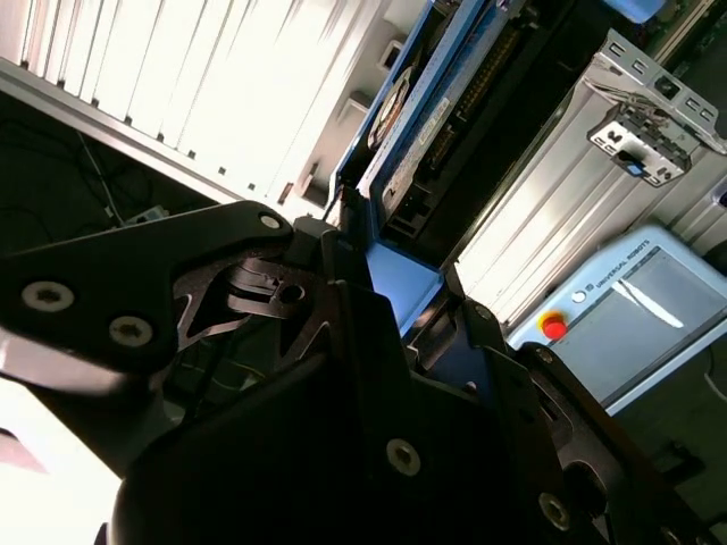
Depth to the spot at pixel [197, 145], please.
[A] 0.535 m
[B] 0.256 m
A
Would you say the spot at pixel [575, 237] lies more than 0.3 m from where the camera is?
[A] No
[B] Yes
B
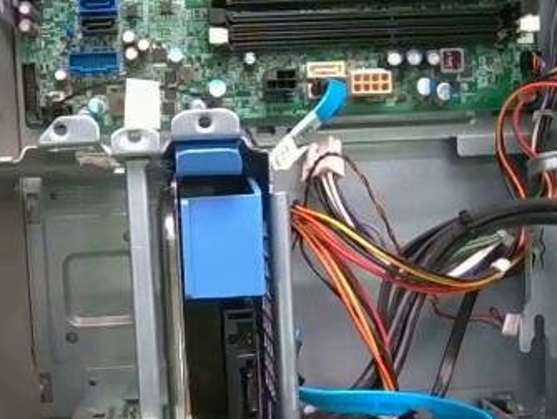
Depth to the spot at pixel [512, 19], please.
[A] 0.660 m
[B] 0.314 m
B
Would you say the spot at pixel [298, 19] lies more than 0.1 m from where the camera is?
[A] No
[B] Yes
B
